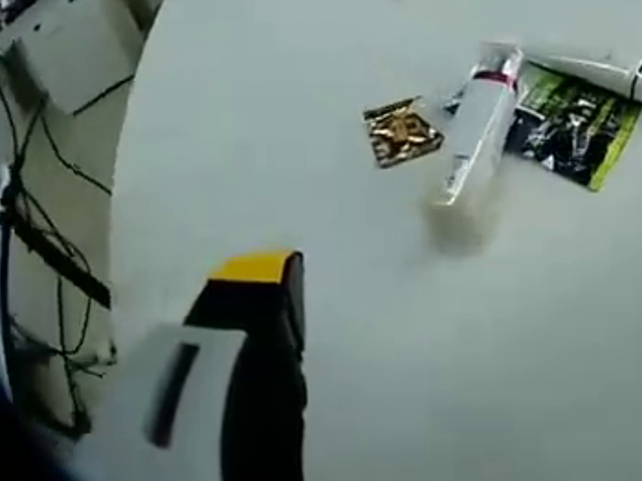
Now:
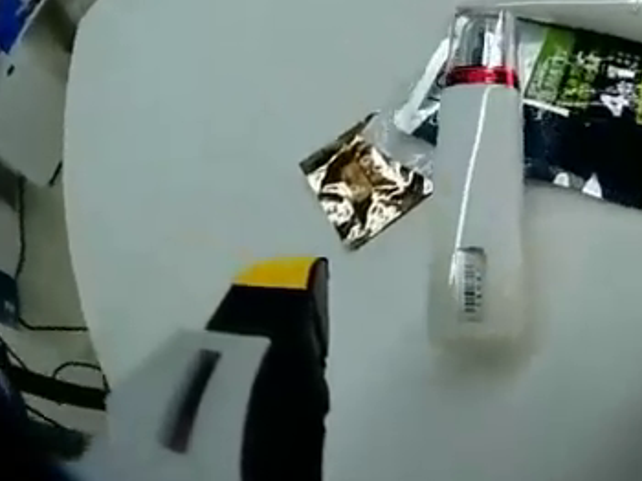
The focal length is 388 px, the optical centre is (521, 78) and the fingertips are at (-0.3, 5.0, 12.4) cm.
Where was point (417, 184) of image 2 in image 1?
[437, 140]
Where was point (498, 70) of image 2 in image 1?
[504, 75]
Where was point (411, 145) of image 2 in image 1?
[441, 117]
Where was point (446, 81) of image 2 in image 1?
[473, 77]
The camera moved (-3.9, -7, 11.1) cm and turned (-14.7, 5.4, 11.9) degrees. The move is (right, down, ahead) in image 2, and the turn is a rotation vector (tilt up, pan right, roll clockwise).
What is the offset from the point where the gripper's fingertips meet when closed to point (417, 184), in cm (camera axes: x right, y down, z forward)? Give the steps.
In image 1: (437, 140)
Lens distortion: small
With the camera's turn undone = (437, 140) rotated by (14.7, -5.4, -11.9) degrees = (404, 61)
Parallax in y = 61 - 184 = -123 px
Pixels from centre = 61 - 78 = -17 px
Depth = (focal length · move down - pixels from centre · move ahead) / parallax = (388 · (-7) - (-17) · 11.1) / (-123) = (-2716 - (-188.7)) / (-123) = -2527.3 / (-123) = 20.5 cm
Right of the camera ≈ -5.8 cm
Down from the camera ≈ 5.9 cm
Offset = (right, down, depth) - fingertips = (-5.8, 5.9, 20.5) - (-0.3, 5.0, 12.4) = (-5.5, 0.9, 8.1) cm
Between the fingers? no
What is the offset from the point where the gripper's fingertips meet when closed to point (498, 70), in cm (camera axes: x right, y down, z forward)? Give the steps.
In image 1: (504, 75)
Lens distortion: small
With the camera's turn undone = (504, 75) rotated by (14.7, -5.4, -11.9) degrees = (455, -19)
Parallax in y = -19 - 70 = -89 px
Pixels from centre = -19 - 78 = -97 px
Depth = (focal length · move down - pixels from centre · move ahead) / parallax = (388 · (-7) - (-97) · 11.1) / (-89) = (-2716 - (-1076.7)) / (-89) = -1639.3 / (-89) = 18.4 cm
Right of the camera = (x - centre x) · depth / focal length = (498 - 521) · 18.4 / 388 = -1.1 cm
Down from the camera = (y - centre y) · depth / focal length = (70 - 78) · 18.4 / 388 = -0.4 cm
Offset = (right, down, depth) - fingertips = (-1.1, -0.4, 18.4) - (-0.3, 5.0, 12.4) = (-0.8, -5.4, 6.0) cm
Between the fingers? no
